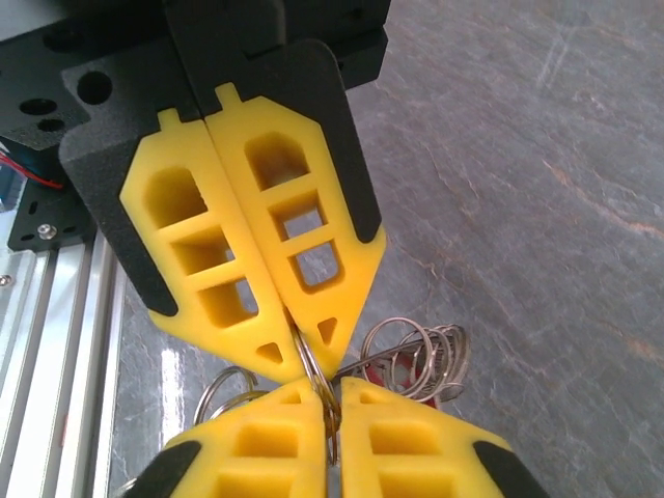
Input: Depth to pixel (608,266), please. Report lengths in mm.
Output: The depth is 315 mm.
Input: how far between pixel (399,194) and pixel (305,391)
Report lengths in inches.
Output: Close to 11.9 in.
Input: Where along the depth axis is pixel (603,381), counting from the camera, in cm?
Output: Looks like 26.6 cm.
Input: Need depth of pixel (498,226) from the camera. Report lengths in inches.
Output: Somewhere near 13.5 in.
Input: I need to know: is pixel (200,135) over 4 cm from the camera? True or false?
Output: true
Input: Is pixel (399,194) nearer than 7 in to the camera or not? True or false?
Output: false
